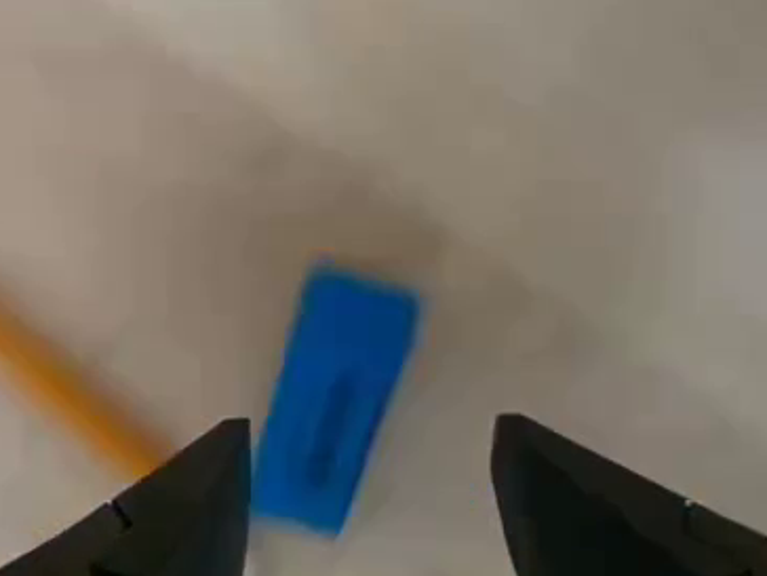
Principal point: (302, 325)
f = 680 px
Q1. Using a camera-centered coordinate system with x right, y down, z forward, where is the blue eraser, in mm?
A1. 6, 13, 132

